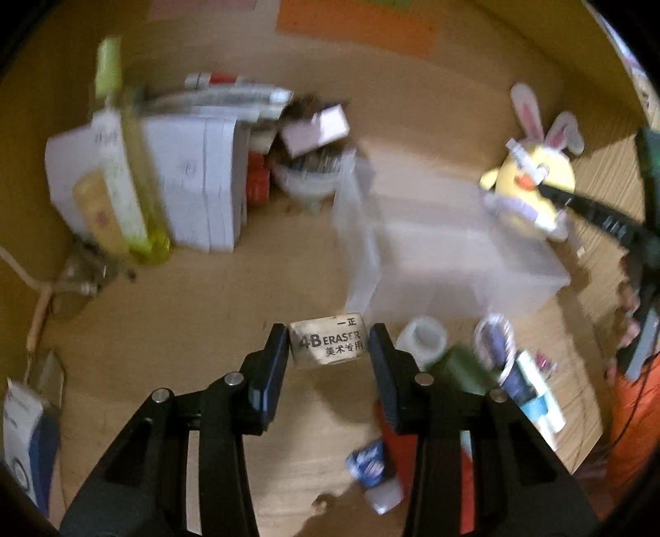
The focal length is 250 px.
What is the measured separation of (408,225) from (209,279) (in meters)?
0.245

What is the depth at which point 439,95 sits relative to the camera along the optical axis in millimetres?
291

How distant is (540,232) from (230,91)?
0.452 m

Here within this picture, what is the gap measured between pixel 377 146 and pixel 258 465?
0.406 meters

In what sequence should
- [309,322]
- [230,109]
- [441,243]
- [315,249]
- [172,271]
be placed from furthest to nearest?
[441,243]
[315,249]
[172,271]
[230,109]
[309,322]

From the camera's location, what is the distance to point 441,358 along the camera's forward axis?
0.173 metres

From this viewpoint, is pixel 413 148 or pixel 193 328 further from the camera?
pixel 413 148

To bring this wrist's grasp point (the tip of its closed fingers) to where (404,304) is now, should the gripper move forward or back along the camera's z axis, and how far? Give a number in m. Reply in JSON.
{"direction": "forward", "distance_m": 0.049}

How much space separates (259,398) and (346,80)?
35.4cm

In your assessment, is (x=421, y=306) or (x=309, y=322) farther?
(x=421, y=306)

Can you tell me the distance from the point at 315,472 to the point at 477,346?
183mm

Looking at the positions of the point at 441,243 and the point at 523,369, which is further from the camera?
the point at 441,243

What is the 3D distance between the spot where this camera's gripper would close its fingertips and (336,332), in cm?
0.8

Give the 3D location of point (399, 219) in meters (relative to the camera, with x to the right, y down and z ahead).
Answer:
(0.091, -0.061, 0.316)

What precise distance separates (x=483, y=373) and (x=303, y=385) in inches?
5.33

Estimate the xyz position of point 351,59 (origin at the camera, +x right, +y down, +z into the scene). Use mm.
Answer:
(29, -269, 247)

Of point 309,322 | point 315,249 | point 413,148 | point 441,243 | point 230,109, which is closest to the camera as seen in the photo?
point 309,322

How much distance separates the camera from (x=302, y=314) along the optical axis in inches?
8.34

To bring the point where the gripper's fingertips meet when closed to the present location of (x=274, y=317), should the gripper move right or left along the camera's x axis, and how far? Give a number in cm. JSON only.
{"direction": "left", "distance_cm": 4.6}

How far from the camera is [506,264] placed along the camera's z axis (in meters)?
0.304

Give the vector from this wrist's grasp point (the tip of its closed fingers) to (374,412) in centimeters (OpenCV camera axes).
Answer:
(3.4, 7.2, 3.3)

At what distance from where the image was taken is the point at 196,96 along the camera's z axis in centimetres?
17.7

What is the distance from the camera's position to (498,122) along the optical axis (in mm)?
320

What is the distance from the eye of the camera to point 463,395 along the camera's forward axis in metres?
0.072

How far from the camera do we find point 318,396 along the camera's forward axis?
16.7cm

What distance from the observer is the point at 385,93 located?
0.288 metres

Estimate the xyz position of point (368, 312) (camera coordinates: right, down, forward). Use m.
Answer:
(0.029, 0.034, 0.185)
